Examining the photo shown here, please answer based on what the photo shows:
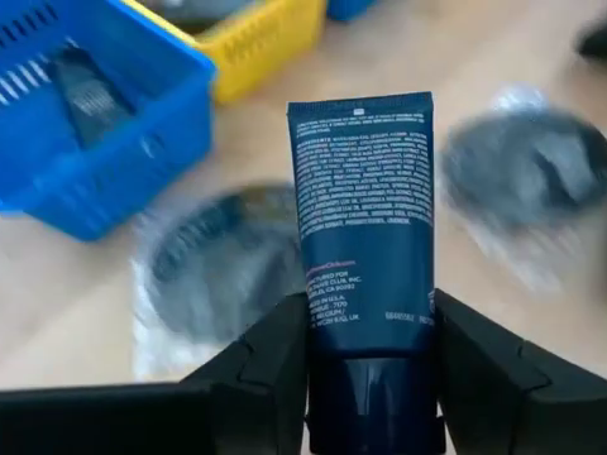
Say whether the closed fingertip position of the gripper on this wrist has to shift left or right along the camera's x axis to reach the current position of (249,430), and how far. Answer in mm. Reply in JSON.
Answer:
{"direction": "left", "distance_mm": 24}

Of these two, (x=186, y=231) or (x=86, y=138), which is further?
(x=86, y=138)

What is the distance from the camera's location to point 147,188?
226mm

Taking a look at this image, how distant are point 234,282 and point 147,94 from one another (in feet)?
0.48

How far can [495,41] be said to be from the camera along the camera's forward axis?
0.28 metres

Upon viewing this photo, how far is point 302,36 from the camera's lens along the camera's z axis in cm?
27.6

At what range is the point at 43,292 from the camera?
208 millimetres

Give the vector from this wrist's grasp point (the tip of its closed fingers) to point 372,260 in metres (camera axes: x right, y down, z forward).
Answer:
(-0.003, -0.014, -0.026)

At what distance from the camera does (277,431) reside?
0.06 metres

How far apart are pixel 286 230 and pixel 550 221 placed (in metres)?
0.13

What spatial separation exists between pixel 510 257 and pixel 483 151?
0.207 feet

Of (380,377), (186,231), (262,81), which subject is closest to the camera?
(380,377)

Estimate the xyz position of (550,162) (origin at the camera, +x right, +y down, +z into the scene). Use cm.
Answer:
(13.2, -3.5, 21.0)

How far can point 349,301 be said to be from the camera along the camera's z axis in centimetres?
8.2

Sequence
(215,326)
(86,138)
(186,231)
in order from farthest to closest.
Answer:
(86,138), (186,231), (215,326)

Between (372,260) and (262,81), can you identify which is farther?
(262,81)

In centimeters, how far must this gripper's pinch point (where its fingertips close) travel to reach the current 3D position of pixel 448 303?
2.3

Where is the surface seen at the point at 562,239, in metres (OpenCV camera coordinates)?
(0.130, 0.006, 0.197)

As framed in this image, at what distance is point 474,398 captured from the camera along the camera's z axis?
73 mm

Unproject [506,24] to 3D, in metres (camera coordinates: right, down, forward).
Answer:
(0.146, -0.146, 0.284)

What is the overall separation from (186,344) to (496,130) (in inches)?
7.91

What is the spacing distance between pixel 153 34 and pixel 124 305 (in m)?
0.14

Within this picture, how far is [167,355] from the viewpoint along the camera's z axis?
18.5 centimetres

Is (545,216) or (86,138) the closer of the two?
(545,216)

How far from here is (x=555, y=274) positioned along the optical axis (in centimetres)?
18.8

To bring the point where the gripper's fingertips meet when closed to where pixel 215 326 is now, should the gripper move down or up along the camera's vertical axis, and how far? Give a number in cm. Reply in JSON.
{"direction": "down", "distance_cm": 2.4}
